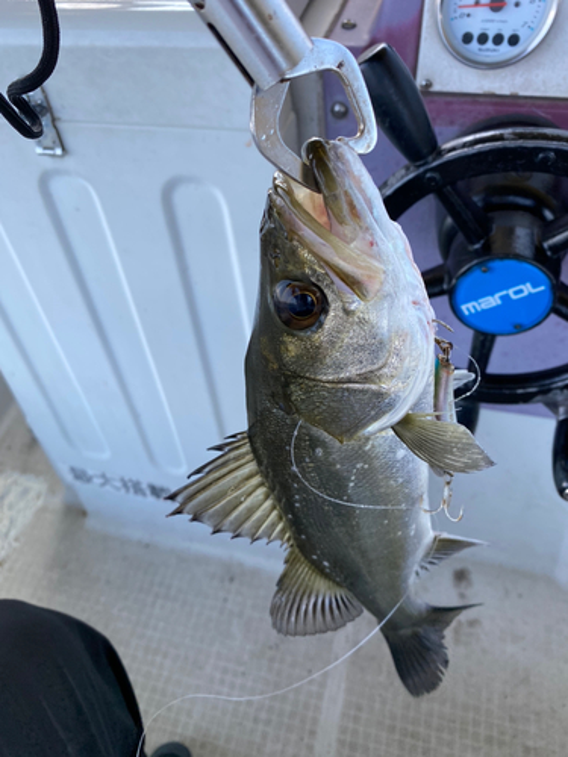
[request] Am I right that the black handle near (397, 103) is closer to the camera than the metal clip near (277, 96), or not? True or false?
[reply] False
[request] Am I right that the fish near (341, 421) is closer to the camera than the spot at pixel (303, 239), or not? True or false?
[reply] False
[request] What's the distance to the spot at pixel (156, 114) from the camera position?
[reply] The spot at pixel (156, 114) sits about 65.7 centimetres away.
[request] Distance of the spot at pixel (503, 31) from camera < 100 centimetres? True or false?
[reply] True
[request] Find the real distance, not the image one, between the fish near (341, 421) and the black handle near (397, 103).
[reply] ~22.1 centimetres
